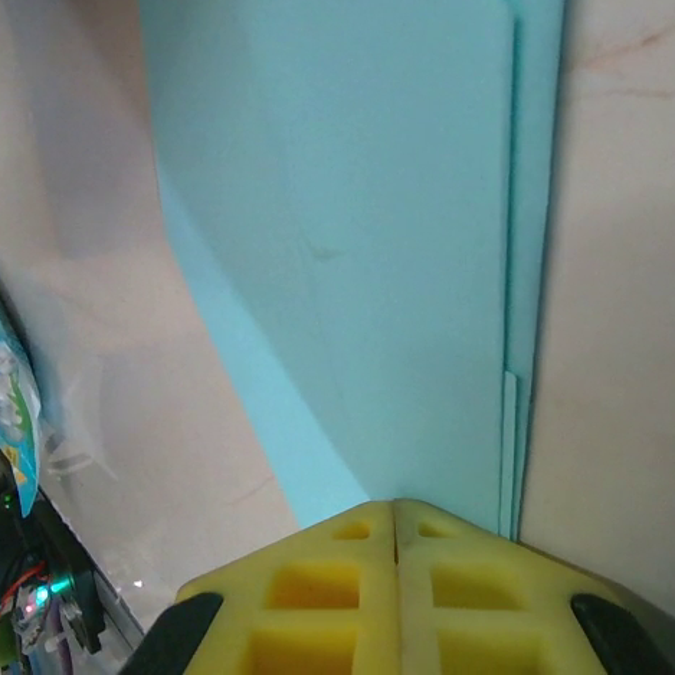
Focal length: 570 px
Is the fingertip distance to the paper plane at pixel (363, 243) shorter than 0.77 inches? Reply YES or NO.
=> NO
